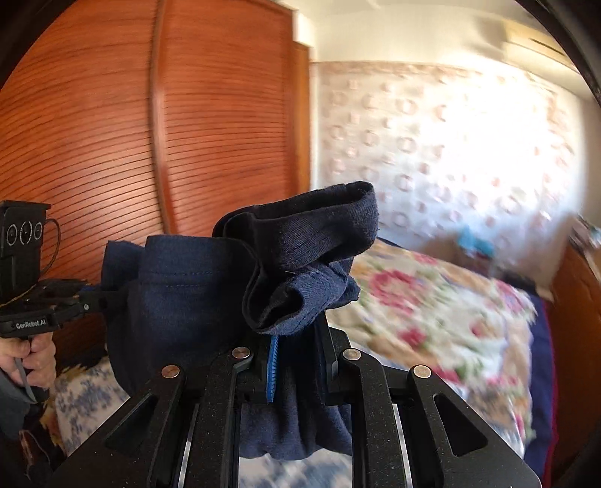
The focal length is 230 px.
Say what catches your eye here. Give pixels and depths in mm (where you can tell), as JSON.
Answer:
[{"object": "floral quilt", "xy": [432, 308], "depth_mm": 810}, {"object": "garment", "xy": [195, 300]}, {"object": "wooden louvred wardrobe", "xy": [113, 131], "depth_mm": 521}]

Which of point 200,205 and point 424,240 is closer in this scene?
point 200,205

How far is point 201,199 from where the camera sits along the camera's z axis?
0.868 meters

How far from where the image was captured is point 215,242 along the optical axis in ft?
0.425

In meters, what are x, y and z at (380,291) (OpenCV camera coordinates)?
(0.364, 0.182, 0.935)

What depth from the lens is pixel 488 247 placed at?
129.2 centimetres

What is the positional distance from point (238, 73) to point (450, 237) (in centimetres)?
183.1

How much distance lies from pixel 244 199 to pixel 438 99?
5.266 feet

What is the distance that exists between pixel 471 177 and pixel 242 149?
5.256ft

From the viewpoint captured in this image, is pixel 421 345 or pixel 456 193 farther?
pixel 456 193

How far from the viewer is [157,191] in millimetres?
738

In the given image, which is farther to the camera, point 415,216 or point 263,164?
point 415,216

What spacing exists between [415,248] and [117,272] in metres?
2.042

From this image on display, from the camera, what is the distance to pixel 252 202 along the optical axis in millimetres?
1087

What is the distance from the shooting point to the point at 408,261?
3.662ft

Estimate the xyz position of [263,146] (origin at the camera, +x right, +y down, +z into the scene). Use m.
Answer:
(-0.153, -0.496, 1.034)

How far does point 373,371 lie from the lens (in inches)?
2.68

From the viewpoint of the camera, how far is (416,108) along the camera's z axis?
1.368 meters
